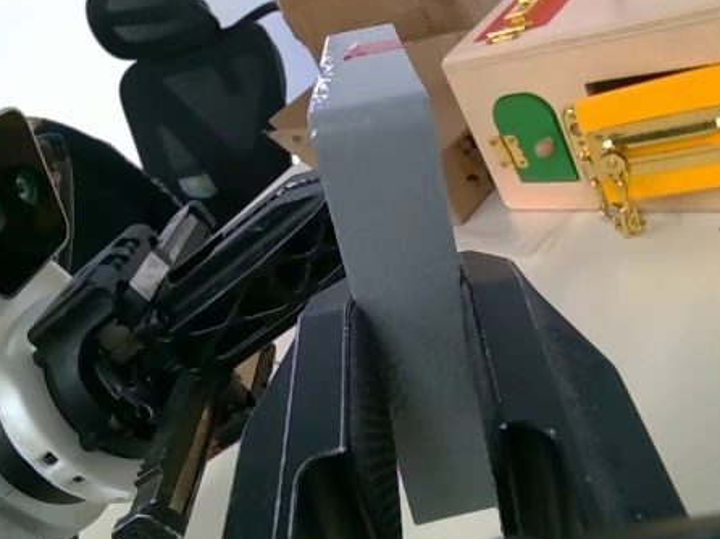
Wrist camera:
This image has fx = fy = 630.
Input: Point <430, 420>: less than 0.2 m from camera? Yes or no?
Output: yes
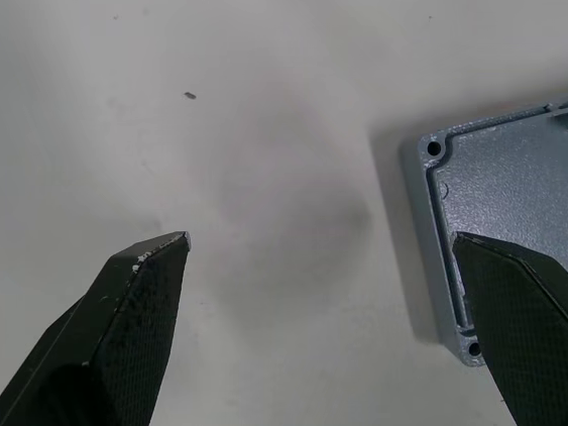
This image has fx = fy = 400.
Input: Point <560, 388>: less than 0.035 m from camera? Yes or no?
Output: no
